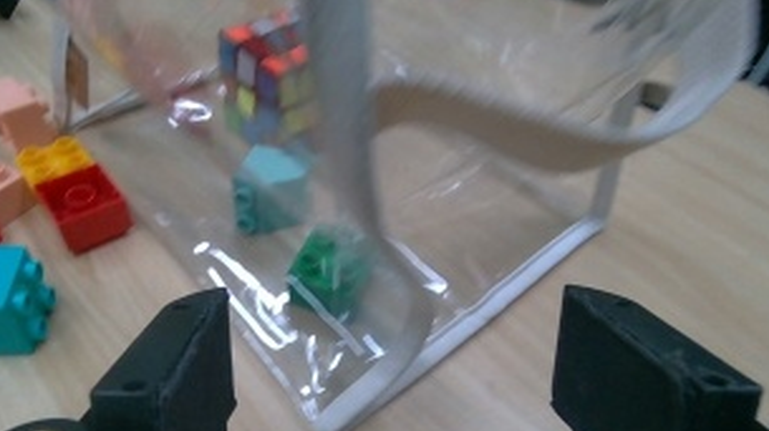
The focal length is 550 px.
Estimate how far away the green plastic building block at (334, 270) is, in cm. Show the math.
Real size: about 3.1 cm
Endpoints: (296, 257), (363, 281)
Size in the image = sqrt((363 - 296)^2 + (281 - 257)^2) = 71 px
Distance = focal length * real size / size in the image = 550 * 3.1 / 71 = 24.0 cm
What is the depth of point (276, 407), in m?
0.22
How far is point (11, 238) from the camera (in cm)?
26.0
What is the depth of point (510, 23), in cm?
45.8
